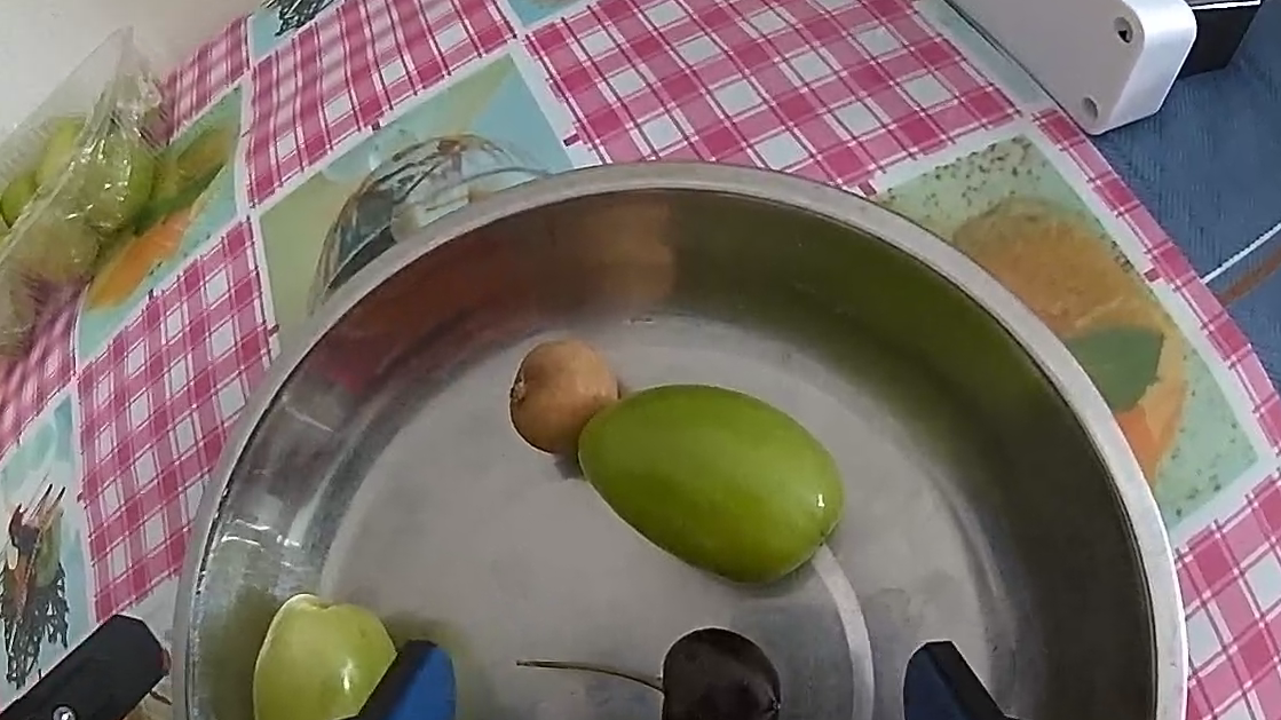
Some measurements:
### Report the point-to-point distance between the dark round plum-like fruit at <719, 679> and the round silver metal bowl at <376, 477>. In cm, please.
11.0

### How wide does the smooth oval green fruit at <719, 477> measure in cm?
3.5

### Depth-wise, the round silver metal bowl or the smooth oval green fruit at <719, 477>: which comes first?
smooth oval green fruit

